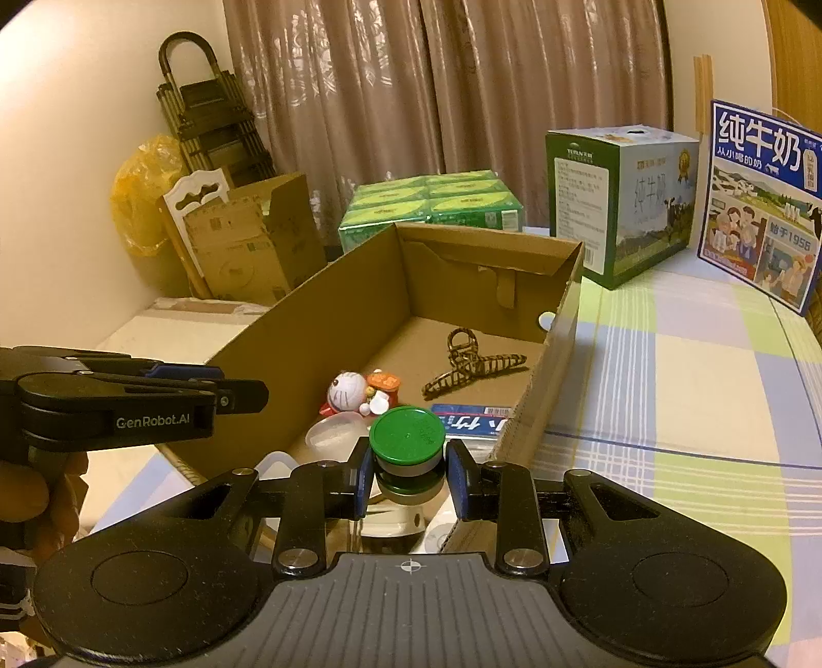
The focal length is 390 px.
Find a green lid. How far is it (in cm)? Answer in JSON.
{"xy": [409, 434], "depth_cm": 13.3}
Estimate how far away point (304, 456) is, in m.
0.337
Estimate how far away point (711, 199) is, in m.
0.437
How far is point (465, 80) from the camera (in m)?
1.140
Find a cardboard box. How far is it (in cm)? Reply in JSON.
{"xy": [620, 186], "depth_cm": 38.2}
